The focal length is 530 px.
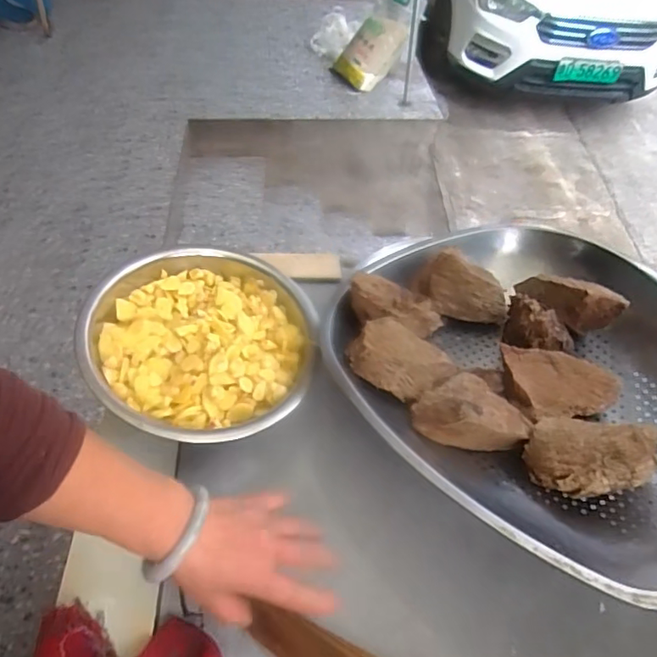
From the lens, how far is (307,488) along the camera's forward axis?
25.12 inches

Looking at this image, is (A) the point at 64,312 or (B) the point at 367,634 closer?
(B) the point at 367,634

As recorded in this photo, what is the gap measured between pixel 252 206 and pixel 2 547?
1.59 metres

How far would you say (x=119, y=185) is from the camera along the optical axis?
6.650ft

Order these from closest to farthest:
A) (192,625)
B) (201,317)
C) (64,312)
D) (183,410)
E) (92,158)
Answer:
(192,625) < (183,410) < (201,317) < (64,312) < (92,158)

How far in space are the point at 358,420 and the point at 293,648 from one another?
0.24m

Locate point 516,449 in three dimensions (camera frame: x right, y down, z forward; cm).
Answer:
(18.7, 11.9, 55.6)

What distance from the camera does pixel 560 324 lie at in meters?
0.64

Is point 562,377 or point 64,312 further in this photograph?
point 64,312

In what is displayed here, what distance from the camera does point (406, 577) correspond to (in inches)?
23.62

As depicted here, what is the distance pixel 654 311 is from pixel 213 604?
22.96 inches

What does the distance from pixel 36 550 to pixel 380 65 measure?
8.229 ft

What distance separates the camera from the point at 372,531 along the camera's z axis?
2.035ft

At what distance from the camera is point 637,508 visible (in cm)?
50.7

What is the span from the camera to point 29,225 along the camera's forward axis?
1.85m

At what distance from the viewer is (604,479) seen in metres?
0.50

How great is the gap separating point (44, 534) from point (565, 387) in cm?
119.5

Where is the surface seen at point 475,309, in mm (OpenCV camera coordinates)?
(184, -26, 679)

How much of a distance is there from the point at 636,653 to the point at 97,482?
543 millimetres

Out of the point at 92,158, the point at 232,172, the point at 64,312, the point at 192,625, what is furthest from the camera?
the point at 232,172

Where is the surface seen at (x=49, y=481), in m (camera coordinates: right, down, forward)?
(-0.193, 0.104, 0.371)

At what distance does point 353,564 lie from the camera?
60.7 cm
